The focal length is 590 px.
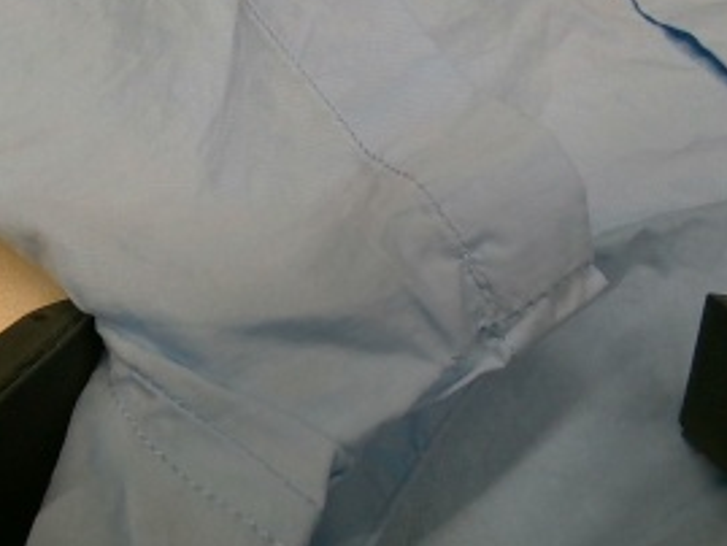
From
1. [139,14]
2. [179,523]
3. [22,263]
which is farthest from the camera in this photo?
[139,14]

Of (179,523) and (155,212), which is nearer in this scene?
(179,523)

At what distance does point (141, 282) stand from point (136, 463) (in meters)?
0.03

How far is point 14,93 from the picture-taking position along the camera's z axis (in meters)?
0.10

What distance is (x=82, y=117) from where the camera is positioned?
0.334ft

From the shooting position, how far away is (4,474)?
64 millimetres

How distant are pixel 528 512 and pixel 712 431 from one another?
0.03 m

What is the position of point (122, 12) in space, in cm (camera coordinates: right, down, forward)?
(-5.0, -5.4, 12.1)

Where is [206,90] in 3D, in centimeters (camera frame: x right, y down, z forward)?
(-2.9, -3.4, 10.8)

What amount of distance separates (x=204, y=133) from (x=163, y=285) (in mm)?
30

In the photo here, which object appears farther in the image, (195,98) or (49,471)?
(195,98)

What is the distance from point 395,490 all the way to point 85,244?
0.06 metres

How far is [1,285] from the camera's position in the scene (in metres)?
0.10

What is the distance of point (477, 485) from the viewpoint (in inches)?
3.44

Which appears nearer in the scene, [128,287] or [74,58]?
[128,287]

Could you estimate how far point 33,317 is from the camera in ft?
0.27

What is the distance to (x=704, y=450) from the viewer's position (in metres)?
0.09

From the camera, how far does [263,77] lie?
0.388 feet

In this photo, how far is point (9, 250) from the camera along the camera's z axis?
0.310 feet

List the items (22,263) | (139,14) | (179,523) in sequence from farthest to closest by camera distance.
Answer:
(139,14)
(22,263)
(179,523)

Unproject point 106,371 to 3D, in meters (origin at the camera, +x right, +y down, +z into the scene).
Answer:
(-0.037, 0.014, 0.083)

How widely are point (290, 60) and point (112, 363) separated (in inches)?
2.88

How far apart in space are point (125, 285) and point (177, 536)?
0.04m
